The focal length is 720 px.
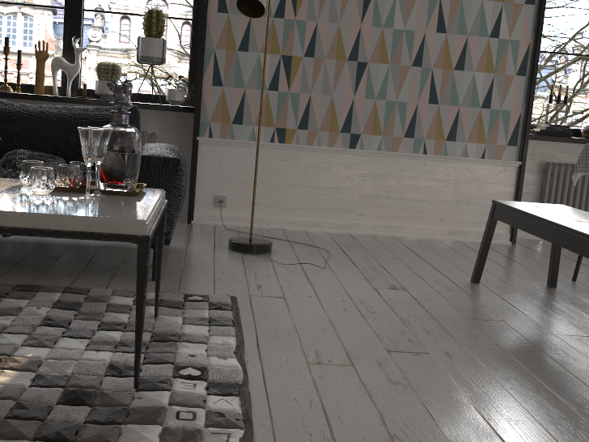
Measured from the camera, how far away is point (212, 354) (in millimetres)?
2376

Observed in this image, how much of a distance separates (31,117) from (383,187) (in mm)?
2455

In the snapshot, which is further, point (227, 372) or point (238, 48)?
point (238, 48)

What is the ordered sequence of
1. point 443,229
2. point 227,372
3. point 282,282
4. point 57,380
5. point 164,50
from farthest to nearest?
point 443,229 > point 164,50 > point 282,282 > point 227,372 > point 57,380

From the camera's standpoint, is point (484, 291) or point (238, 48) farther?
point (238, 48)

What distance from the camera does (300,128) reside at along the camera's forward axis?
492 centimetres

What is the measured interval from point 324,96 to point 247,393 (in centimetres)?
314

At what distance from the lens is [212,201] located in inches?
194

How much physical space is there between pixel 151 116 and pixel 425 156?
6.44ft

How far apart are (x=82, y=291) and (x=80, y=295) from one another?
0.06 meters

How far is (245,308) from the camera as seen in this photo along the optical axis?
3.01m

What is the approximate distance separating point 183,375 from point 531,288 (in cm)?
231

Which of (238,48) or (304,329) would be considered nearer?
(304,329)

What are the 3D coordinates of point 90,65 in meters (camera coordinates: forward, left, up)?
(34.21, 9.90, 7.55)

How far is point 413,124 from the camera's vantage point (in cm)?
501

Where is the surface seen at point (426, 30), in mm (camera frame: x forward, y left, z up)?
(4908, -909, 1310)

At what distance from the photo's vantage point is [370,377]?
2363 millimetres

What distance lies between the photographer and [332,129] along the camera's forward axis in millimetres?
4949

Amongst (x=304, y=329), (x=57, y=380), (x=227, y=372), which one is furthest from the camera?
(x=304, y=329)

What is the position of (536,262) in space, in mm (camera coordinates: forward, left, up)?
(4588, -1532, -262)

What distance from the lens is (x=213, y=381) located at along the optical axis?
2.15 metres

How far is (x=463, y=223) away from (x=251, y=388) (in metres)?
3.30

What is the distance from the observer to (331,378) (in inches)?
91.3
